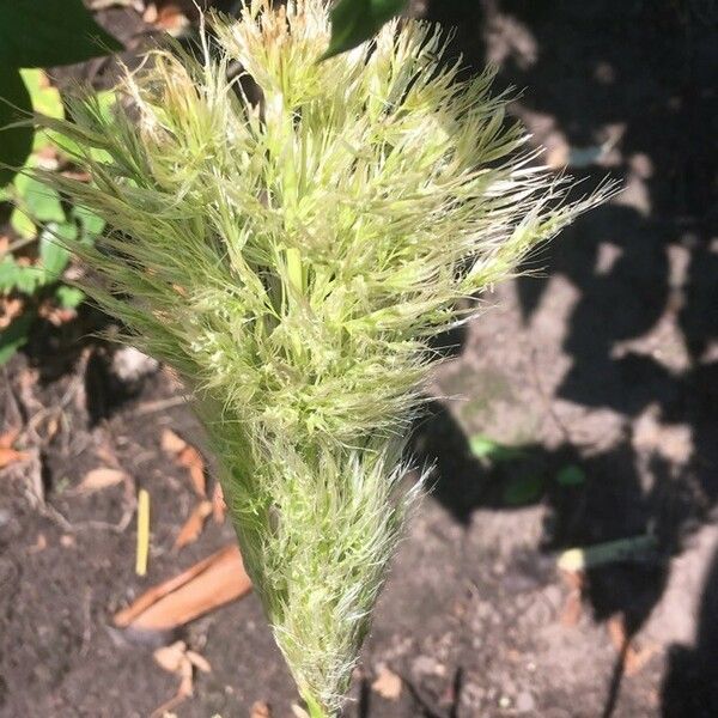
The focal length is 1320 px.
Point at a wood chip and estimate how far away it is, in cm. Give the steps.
Pixel: (189, 594)
Edges: (120, 627), (243, 566)
Size in pixels = √((243 - 120)² + (627 - 566)²) = 137 px
True size ≈ 6.5 cm
Distance from the camera = focal length · true size / size in pixels = 1320 · 6.5 / 137 = 62.6 cm
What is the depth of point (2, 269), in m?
0.573
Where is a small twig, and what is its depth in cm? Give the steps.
Pixel: (159, 405)
Edges: (133, 412), (187, 397)
Size in pixels = √((187 - 133)² + (412 - 397)²) = 56 px
True size ≈ 2.8 cm
Distance from the camera = focal length · true size / size in pixels = 1320 · 2.8 / 56 = 66.0 cm
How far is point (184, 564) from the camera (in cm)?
63.5
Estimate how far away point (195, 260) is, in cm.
36.0
